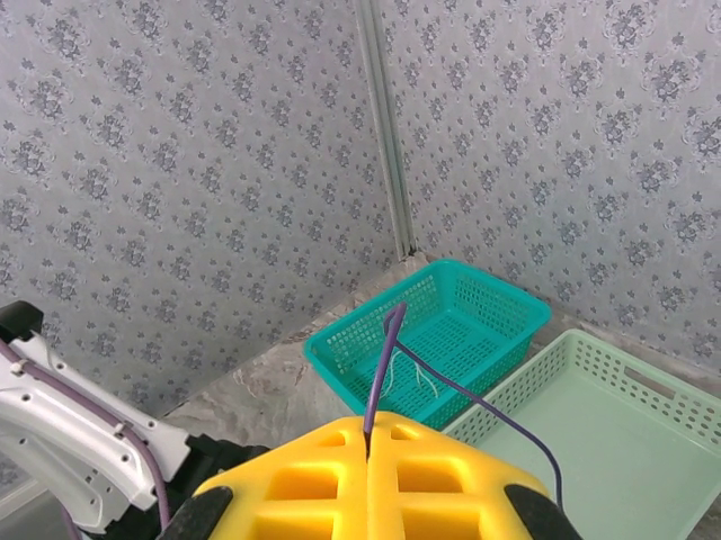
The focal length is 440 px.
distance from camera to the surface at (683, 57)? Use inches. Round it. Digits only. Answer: 21
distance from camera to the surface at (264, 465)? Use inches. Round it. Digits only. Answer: 3
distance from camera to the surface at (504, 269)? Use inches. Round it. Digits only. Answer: 37
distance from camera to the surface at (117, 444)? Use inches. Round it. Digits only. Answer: 14
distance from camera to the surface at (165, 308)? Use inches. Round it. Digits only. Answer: 32
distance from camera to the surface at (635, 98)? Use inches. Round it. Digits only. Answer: 23
